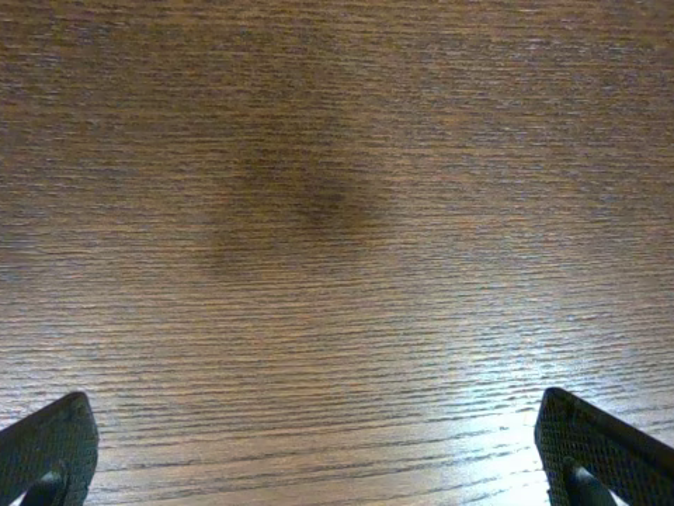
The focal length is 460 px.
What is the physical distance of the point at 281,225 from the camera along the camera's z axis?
12.6cm

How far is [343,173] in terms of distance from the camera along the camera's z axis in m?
0.12

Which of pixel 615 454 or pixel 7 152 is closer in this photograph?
pixel 615 454

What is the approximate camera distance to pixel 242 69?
0.379 feet

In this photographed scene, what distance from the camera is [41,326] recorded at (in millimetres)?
124

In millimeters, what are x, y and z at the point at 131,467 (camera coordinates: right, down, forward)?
(-64, 66, 137)

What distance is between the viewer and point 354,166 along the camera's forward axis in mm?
125

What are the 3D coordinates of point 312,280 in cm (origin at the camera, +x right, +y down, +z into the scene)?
(-0.7, 0.8, 13.1)

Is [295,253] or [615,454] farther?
[295,253]

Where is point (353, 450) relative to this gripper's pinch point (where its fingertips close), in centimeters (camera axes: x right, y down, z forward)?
(0.9, 2.9, 5.1)

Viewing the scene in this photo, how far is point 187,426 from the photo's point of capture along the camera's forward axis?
0.448 ft

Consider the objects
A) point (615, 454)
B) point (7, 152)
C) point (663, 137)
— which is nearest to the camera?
point (615, 454)

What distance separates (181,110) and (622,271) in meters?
0.14

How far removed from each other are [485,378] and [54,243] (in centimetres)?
13.2

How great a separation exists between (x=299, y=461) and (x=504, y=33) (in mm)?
139

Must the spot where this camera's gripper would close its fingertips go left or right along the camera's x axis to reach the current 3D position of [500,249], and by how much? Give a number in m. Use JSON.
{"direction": "right", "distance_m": 0.053}

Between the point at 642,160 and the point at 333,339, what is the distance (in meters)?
0.10

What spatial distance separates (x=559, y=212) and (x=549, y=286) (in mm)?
22

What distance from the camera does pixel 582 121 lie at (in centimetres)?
13.1

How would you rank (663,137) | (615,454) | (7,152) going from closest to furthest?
(615,454) < (7,152) < (663,137)

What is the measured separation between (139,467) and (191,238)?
74 mm

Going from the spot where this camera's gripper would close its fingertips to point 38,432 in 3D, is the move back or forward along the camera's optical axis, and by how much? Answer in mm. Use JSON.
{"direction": "back", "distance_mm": 20}

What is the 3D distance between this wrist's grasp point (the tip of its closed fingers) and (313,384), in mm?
44

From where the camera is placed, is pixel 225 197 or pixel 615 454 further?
pixel 225 197

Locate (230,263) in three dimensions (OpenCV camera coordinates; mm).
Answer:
(-30, 3, 127)

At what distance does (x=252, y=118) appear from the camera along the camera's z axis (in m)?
0.12

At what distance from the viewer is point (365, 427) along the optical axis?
0.14 meters
